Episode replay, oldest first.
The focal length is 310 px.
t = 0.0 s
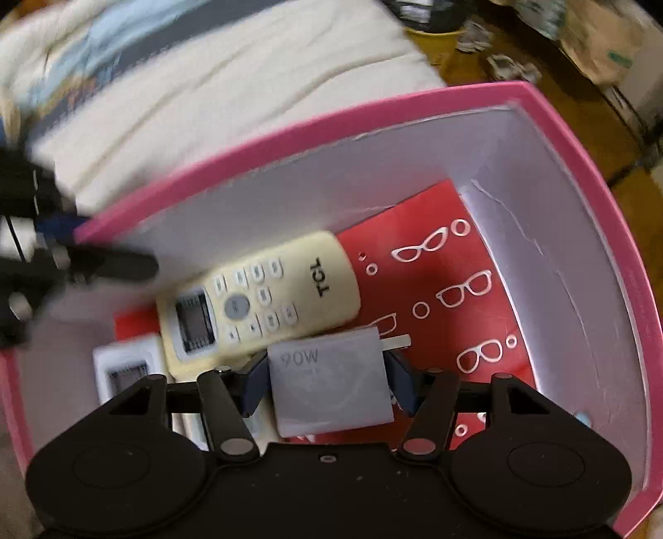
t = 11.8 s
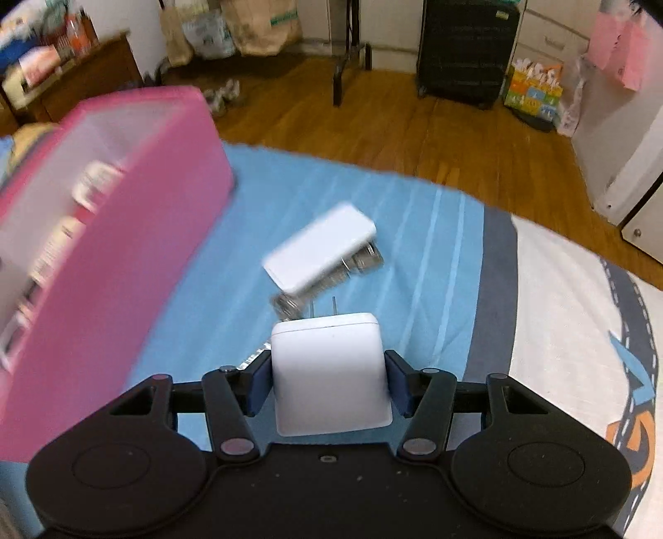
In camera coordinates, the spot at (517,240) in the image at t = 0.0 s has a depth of 152 mm.
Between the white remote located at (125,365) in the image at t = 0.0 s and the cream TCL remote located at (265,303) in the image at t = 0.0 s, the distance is 97 mm.
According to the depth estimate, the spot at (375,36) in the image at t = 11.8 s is 1025 mm from the camera.
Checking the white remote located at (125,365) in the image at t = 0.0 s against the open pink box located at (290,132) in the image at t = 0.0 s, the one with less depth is the open pink box.
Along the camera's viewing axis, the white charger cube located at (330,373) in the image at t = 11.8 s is 124 mm out.
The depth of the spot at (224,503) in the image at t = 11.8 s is 41 mm.
